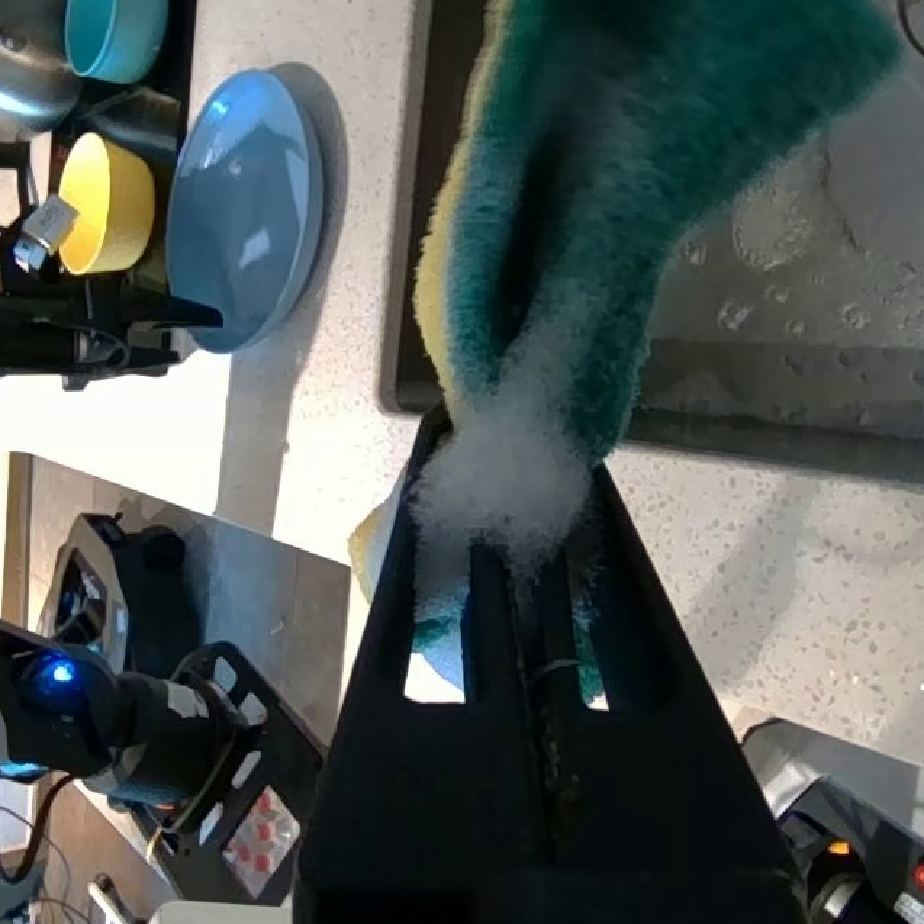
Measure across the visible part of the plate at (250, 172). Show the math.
Actual size ≈ 20.0 cm
Edges: (228, 351), (263, 71)
Size in the image = sqrt((263 - 228)^2 + (351 - 71)^2) = 282 px
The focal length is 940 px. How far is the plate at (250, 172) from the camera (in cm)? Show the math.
Distance = focal length * actual size / size in the image = 940 * 20.0 / 282 = 66.7 cm
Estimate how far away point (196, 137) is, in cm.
73.2
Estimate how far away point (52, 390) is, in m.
1.012
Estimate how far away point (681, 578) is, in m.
0.423
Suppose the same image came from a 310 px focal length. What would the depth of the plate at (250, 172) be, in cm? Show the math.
Distance = focal length * actual size / size in the image = 310 * 20.0 / 282 = 22.0 cm
